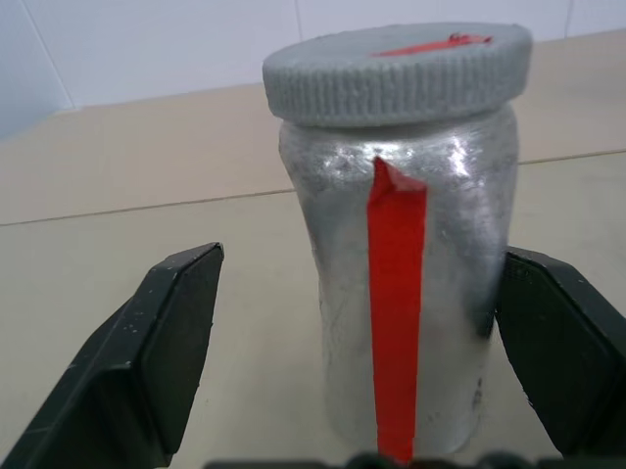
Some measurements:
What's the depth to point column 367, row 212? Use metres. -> Around 0.067 metres.
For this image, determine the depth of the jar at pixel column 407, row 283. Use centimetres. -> Close to 7.3 centimetres.
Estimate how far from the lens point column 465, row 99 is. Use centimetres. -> That's 6.0 centimetres.
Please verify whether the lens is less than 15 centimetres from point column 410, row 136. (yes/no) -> yes
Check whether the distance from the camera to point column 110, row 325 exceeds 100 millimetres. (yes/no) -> no
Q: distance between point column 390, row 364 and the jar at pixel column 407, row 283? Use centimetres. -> It's about 2.1 centimetres.
